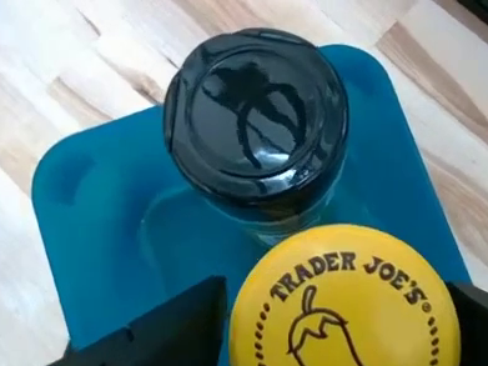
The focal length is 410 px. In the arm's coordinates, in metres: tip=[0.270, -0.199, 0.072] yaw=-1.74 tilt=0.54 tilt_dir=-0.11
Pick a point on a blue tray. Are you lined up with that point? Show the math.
Blue tray: at (99, 199)
Spot straight below the gripper: (337, 297)
Offset right in the picture ≈ -0.092 m
Offset up in the picture ≈ 0.038 m
Picture right, in the arm's axes = (cos(yaw), sin(yaw)) = (cos(-1.74), sin(-1.74)) = (-0.168, -0.986)
Picture up, in the arm's axes = (-sin(yaw), cos(yaw)) = (0.986, -0.168)
Move = offset right × picture right + offset up × picture up = -0.092 × (-0.168, -0.986) + 0.038 × (0.986, -0.168) = (0.053, 0.084) m
New position = tip + move = (0.270, -0.199) + (0.053, 0.084) = (0.323, -0.115) m
Distance to move = √(0.053² + 0.084²) = 0.099 m
Lined up (within 0.02 m)? 0.099 ≥ 0.02, so no
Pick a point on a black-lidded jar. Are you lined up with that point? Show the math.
Black-lidded jar: at (257, 105)
Spot straight below the gripper: (337, 297)
Offset right in the picture ≈ -0.019 m
Offset up in the picture ≈ 0.041 m
Picture right, in the arm's axes = (cos(yaw), sin(yaw)) = (cos(-1.74), sin(-1.74)) = (-0.168, -0.986)
Picture up, in the arm's axes = (-sin(yaw), cos(yaw)) = (0.986, -0.168)
Move = offset right × picture right + offset up × picture up = -0.019 × (-0.168, -0.986) + 0.041 × (0.986, -0.168) = (0.044, 0.012) m
New position = tip + move = (0.270, -0.199) + (0.044, 0.012) = (0.314, -0.187) m
Distance to move = √(0.044² + 0.012²) = 0.046 m
Lined up (within 0.02 m)? 0.046 ≥ 0.02, so no
